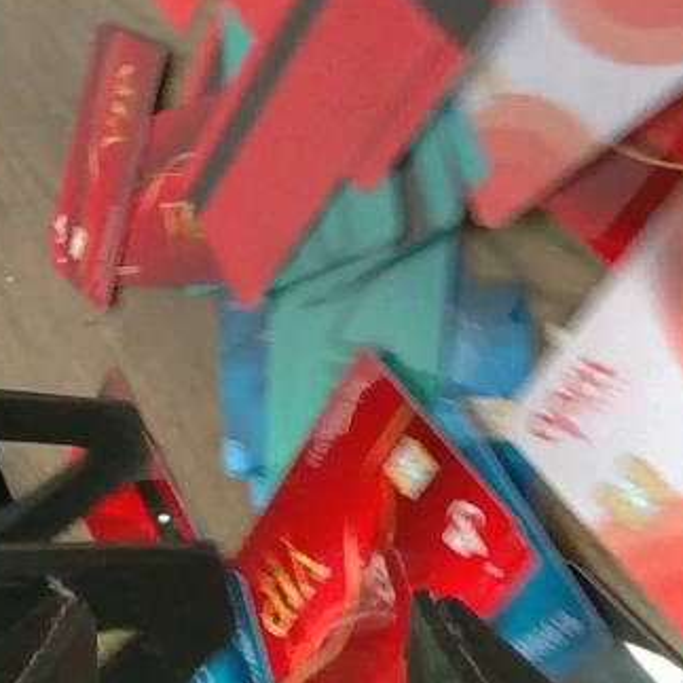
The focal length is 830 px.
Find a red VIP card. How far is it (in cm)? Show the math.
Position in the image: (121, 87)
Edges: (75, 285), (133, 35)
Span in pixels = sqrt((133 - 75)**2 + (285 - 35)**2) = 257 px
Real span ~ 9.1 cm
Depth = focal length * real span / span in pixels = 830 * 9.1 / 257 = 29.4 cm
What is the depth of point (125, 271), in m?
0.281
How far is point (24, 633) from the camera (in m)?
0.081
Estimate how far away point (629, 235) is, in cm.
14.4
